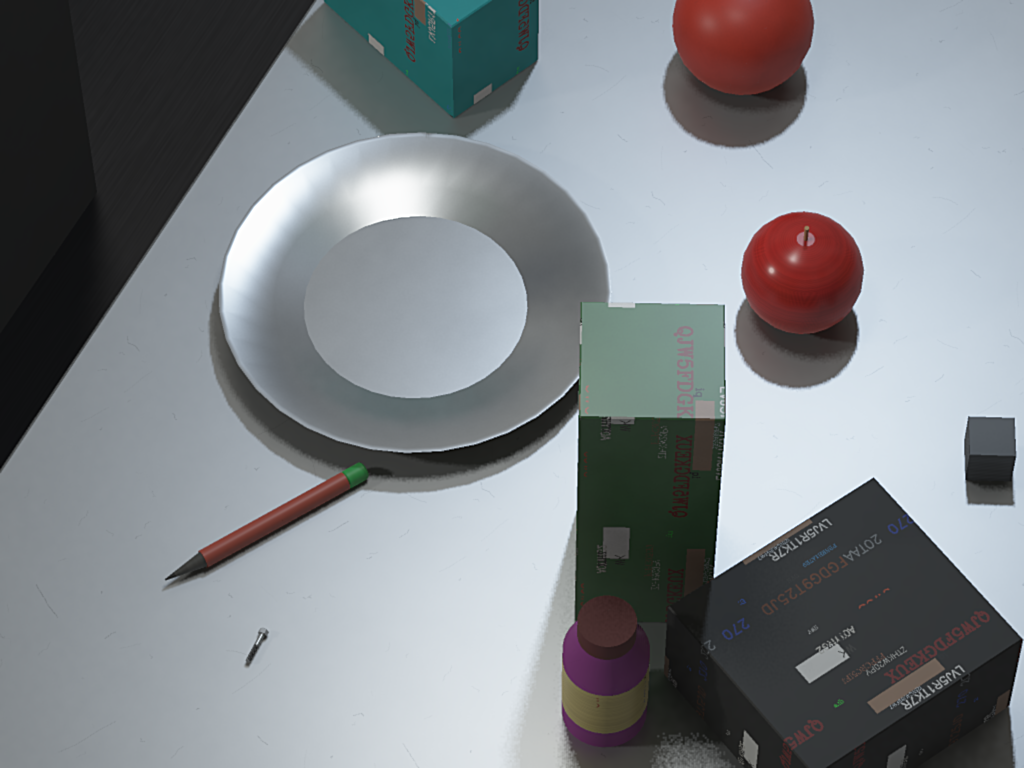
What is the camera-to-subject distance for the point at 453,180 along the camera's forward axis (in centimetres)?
222.2

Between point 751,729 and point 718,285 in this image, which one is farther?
point 718,285

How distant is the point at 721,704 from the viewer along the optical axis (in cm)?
200.4

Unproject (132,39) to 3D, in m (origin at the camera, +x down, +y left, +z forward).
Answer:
(-0.280, 0.309, 3.188)

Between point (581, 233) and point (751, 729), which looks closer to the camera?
point (751, 729)

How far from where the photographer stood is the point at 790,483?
2.121 metres

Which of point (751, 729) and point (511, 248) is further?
point (511, 248)

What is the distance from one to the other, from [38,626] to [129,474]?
4.12 inches

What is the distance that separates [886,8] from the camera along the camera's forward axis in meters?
2.307

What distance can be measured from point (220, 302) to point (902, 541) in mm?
410

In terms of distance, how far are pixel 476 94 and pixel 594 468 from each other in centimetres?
38.1

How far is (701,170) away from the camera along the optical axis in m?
2.241

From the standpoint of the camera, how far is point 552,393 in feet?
6.991

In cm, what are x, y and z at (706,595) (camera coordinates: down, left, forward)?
(10.8, -9.9, 200.1)

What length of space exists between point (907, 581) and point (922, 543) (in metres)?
0.025

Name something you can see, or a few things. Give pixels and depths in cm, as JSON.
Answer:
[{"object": "bottle", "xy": [605, 673], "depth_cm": 197.5}, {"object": "pen", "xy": [274, 519], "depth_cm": 209.8}]

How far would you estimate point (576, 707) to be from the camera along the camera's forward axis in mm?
2007

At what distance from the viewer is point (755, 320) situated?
2.182 m
